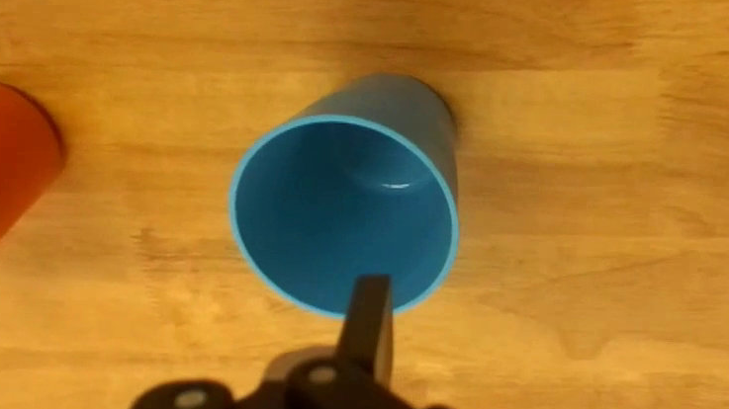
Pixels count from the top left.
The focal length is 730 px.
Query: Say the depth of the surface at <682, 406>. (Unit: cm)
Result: 34.5 centimeters
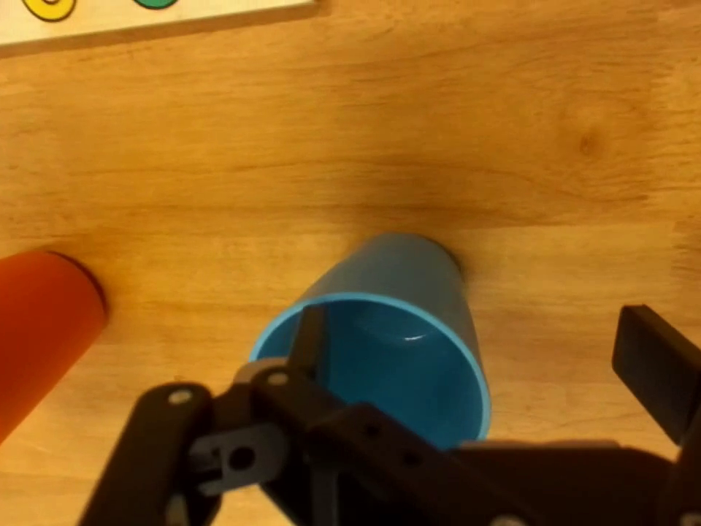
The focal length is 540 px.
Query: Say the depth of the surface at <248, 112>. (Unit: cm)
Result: 22.4 centimeters
